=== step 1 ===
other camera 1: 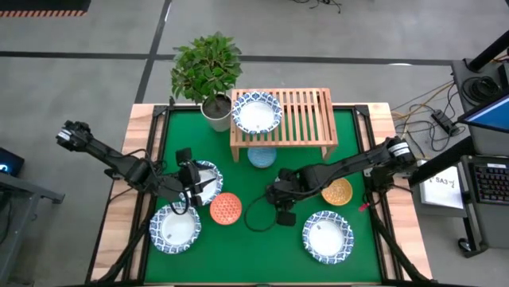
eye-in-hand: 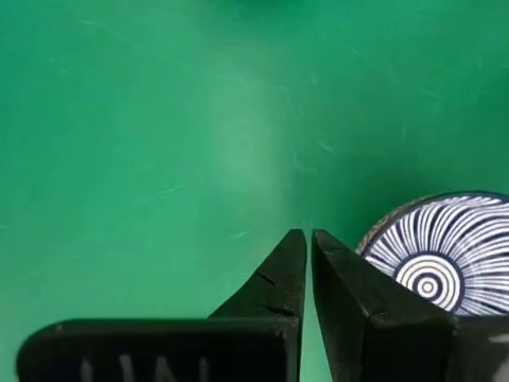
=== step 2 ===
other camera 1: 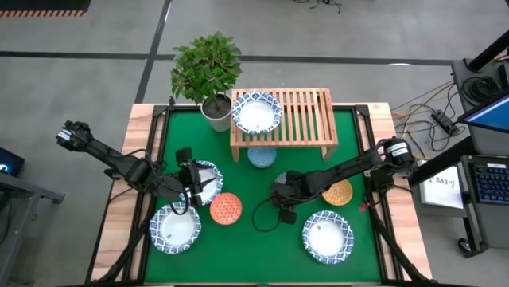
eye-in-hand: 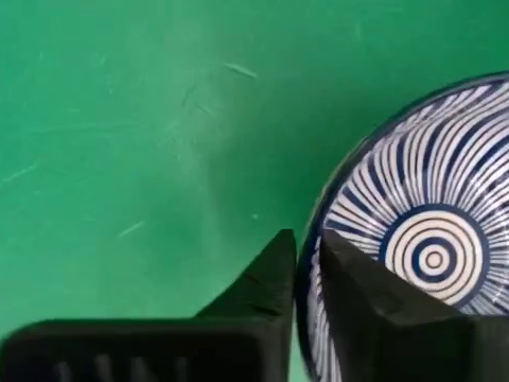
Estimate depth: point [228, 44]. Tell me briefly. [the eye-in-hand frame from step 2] Somewhere near 13.9 centimetres.
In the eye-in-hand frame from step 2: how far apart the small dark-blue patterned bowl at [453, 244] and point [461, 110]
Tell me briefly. Estimated: 4.6 centimetres.
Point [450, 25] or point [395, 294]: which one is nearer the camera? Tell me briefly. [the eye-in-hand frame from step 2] That's point [395, 294].
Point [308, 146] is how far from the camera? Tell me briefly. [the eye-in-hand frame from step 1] Around 21.5 centimetres.
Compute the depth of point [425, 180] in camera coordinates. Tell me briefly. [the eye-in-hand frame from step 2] Its depth is about 11.3 centimetres.
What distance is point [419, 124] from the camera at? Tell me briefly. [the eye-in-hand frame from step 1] Somewhere near 20.7 centimetres.
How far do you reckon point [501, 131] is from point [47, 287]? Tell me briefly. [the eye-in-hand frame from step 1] About 30.8 centimetres.
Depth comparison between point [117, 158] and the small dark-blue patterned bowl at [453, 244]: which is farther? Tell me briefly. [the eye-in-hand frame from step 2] I'd go with point [117, 158].
